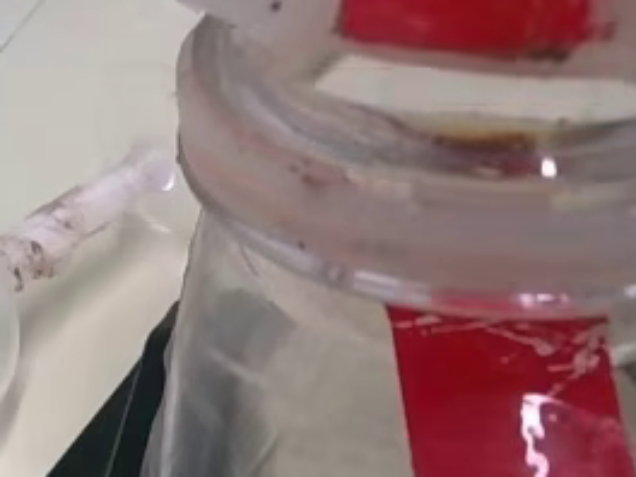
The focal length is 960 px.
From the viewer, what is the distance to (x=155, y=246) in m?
0.329

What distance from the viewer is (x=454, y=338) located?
6.2 centimetres

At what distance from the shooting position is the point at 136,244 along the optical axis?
12.98 inches

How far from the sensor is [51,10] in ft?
1.745
